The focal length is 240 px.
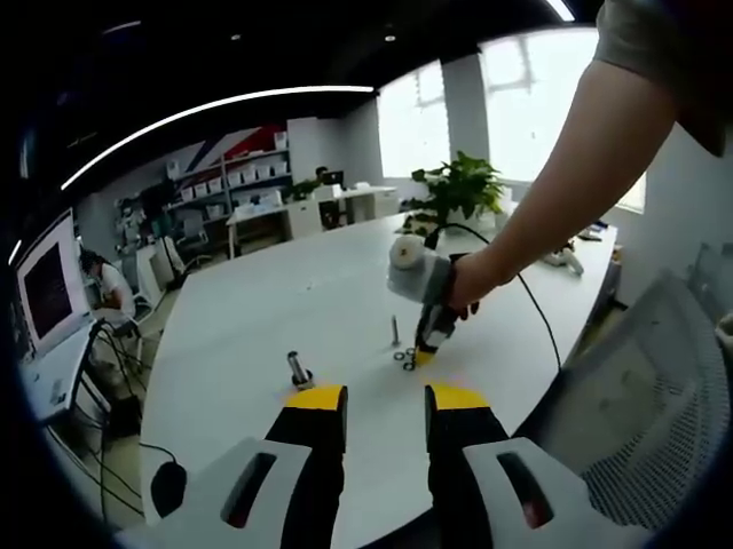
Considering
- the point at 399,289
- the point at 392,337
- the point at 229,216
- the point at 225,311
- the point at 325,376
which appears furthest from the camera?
the point at 229,216

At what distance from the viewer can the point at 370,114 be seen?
12.601ft

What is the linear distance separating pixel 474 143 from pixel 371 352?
2.794 meters

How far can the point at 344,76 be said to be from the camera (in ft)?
10.207

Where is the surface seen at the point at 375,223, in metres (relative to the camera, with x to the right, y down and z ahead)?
(-0.046, -0.314, 1.283)

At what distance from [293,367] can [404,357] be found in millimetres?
176

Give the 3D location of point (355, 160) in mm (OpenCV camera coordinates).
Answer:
(-597, -2580, 4697)

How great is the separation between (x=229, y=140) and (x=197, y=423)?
5.485m

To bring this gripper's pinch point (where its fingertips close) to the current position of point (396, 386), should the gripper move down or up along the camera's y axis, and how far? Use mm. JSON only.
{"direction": "down", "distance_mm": 101}

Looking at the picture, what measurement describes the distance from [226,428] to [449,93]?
3433mm

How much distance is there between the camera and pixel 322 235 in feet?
3.817

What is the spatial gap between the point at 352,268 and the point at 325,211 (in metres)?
3.353

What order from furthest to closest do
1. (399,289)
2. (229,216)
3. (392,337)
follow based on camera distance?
(229,216) > (392,337) > (399,289)

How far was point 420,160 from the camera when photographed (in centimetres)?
328.6

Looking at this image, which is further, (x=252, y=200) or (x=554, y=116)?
(x=252, y=200)

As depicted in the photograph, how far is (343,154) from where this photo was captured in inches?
194.82

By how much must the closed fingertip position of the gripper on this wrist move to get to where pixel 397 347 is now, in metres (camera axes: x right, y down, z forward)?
(0.027, 0.062, 0.282)

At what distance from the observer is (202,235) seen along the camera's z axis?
3.330 metres

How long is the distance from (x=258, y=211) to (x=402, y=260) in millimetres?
3002

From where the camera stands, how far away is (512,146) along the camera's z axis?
200.3 cm

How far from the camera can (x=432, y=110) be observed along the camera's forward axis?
2.723m

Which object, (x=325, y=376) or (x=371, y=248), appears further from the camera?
(x=371, y=248)

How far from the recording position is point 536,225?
0.198 meters

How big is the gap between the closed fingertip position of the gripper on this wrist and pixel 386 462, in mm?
185

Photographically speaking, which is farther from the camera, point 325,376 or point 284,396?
point 325,376

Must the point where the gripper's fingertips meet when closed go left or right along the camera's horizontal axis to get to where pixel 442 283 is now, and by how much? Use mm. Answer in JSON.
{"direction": "right", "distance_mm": 72}

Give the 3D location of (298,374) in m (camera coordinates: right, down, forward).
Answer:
(-0.125, 0.136, 0.322)
